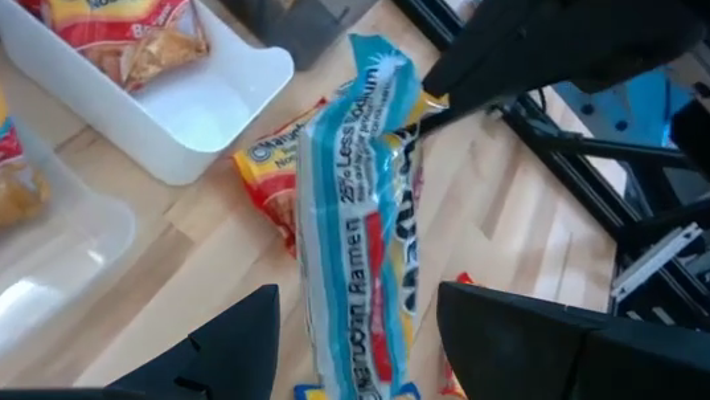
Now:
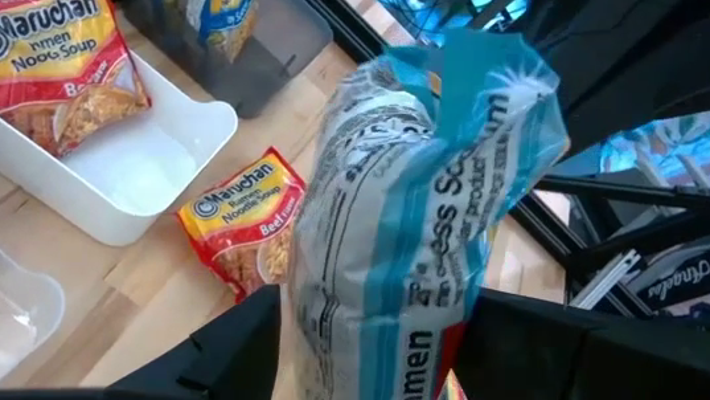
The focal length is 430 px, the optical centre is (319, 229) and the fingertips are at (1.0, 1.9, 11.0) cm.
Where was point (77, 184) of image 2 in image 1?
[144, 120]
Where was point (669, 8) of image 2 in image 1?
out of view
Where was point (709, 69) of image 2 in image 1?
out of view
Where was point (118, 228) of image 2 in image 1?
[178, 167]
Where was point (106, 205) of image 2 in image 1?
[170, 141]
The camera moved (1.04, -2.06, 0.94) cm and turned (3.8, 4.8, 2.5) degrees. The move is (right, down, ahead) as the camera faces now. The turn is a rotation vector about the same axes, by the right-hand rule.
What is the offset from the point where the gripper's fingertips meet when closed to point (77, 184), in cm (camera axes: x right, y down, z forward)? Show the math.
In image 1: (144, 120)
Lens distortion: small
Without the rotation = (144, 120) rotated by (-3.8, -4.8, -2.5) degrees = (99, 155)
Parallax in y = 155 - 184 = -29 px
Pixels from centre = 155 - 229 = -74 px
Depth = (focal length * move down - pixels from centre * move ahead) / parallax = (430 * (-2.06) - (-74) * 0.94) / (-29) = (-885.8 - (-69.56)) / (-29) = -816.24 / (-29) = 28.1 cm
Right of the camera ≈ -16.0 cm
Down from the camera ≈ -2.9 cm
Offset = (right, down, depth) - fingertips = (-16.0, -2.9, 28.1) - (1.0, 1.9, 11.0) = (-17.0, -4.8, 17.1) cm
Between the fingers? no
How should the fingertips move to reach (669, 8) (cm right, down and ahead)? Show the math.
In image 1: out of view, so can't triangulate
Estimated depth ≈ 9.0 cm
Right of the camera ≈ 7.5 cm
Down from the camera ≈ -4.7 cm
Offset = (right, down, depth) - fingertips = (7.5, -4.7, 9.0) - (1.0, 1.9, 11.0) = (6.5, -6.6, -2.0) cm
Between the fingers? no
